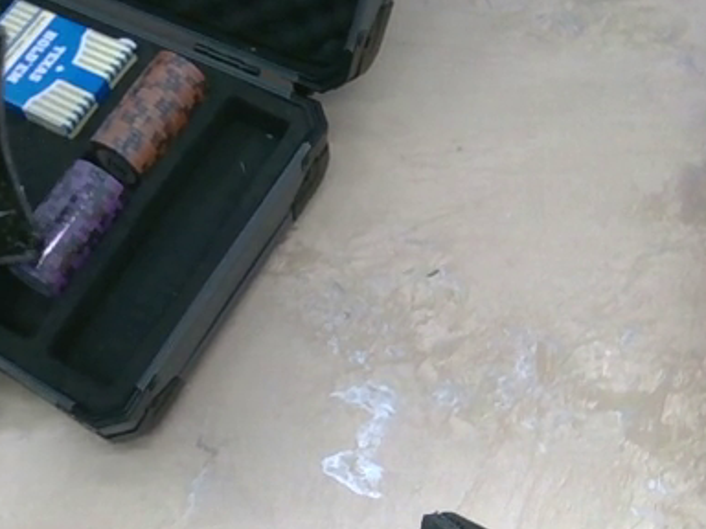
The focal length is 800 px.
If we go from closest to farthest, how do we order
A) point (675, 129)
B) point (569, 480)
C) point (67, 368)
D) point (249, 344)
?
point (67, 368)
point (569, 480)
point (249, 344)
point (675, 129)

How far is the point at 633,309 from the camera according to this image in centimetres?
44.3

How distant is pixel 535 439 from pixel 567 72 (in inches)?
8.85

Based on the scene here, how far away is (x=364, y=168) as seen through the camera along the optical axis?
484 mm

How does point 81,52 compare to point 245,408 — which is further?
point 81,52

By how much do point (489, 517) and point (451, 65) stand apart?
27.1 centimetres

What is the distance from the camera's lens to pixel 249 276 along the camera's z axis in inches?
16.85

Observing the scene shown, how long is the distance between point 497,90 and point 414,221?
0.328 ft

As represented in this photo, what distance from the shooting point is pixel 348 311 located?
1.455 feet

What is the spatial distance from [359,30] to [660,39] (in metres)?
0.199

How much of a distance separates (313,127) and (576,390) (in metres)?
0.190

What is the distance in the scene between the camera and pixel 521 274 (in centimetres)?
45.2

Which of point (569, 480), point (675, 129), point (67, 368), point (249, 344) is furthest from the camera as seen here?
point (675, 129)

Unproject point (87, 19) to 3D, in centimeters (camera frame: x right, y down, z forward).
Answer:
(-15.8, -14.7, 46.6)

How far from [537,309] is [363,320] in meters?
0.091

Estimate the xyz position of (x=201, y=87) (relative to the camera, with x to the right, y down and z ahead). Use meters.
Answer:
(-0.084, -0.098, 0.440)

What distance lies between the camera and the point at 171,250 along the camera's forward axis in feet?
1.400

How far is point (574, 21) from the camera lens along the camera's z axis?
52.7cm

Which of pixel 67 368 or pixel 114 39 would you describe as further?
pixel 114 39

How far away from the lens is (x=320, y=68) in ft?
1.463

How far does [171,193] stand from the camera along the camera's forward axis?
1.405ft

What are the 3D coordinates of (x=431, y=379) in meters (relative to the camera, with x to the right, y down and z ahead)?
(0.039, 0.060, 0.426)

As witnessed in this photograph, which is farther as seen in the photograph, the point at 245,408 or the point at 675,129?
the point at 675,129
